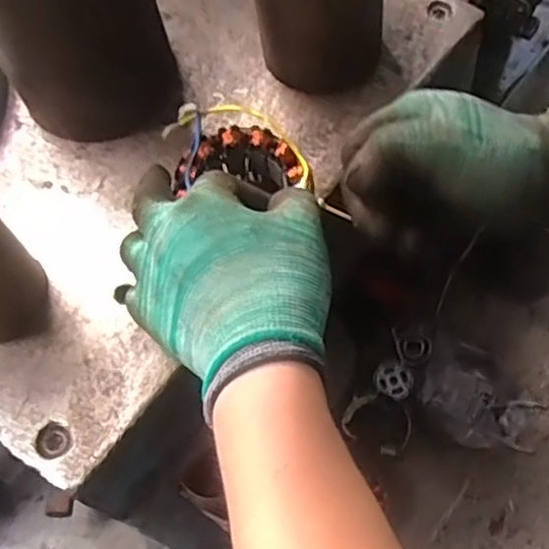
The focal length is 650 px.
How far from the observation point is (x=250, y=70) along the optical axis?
517mm

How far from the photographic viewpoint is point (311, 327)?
30.2 cm

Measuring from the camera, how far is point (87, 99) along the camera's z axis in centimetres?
46.7

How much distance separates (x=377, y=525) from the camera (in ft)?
0.853

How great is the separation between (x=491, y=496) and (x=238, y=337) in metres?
0.581

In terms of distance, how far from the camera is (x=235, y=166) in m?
0.448

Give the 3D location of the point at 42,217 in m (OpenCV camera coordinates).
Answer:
(-0.155, -0.034, 0.470)

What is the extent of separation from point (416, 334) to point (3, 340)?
0.552 meters

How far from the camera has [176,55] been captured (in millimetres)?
533

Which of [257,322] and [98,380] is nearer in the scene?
[257,322]

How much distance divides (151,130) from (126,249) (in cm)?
13.9

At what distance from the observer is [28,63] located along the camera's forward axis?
44.7 centimetres

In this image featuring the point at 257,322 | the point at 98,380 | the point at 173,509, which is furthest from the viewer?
the point at 173,509

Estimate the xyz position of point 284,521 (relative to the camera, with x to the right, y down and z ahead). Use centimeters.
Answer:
(0.4, 9.9, 24.7)

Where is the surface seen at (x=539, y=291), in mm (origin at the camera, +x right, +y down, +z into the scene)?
(364, 26, 867)

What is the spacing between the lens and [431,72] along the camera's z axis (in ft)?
1.640

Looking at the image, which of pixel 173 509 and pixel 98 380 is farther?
pixel 173 509

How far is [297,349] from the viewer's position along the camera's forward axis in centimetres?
28.9

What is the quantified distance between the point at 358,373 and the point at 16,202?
0.473m

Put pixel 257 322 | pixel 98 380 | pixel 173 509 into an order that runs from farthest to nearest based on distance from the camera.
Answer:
pixel 173 509 > pixel 98 380 > pixel 257 322

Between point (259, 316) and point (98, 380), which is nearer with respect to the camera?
point (259, 316)

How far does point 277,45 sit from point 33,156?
189 mm

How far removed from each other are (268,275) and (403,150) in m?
0.106
